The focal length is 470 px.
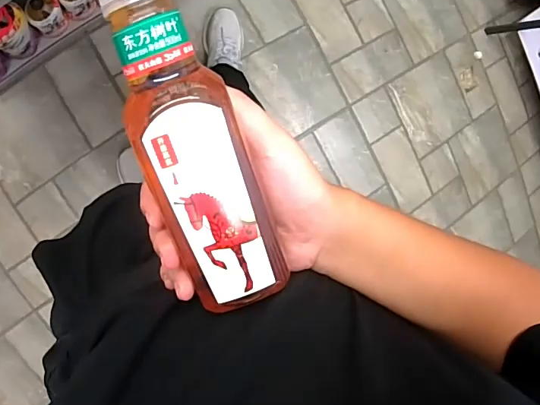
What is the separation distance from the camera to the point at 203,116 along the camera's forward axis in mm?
234

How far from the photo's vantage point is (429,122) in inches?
62.45

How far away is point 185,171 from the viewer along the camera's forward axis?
0.794ft

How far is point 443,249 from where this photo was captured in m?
0.314

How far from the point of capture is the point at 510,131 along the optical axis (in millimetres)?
1718

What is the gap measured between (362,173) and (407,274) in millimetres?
1235

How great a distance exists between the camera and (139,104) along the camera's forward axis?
244mm

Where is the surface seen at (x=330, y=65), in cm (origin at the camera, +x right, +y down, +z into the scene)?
(18.9, -43.5, 143.2)

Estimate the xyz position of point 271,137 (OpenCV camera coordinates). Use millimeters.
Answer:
(1, -40, 285)

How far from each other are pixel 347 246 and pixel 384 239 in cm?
2.6

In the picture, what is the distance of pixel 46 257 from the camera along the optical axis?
19.00 inches

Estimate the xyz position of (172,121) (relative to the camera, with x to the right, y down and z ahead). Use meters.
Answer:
(-0.049, -0.041, 0.232)

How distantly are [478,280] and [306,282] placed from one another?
123 mm

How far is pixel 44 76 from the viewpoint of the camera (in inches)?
47.21

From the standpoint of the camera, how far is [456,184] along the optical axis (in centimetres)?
168.1

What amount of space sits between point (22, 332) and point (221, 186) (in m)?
1.333
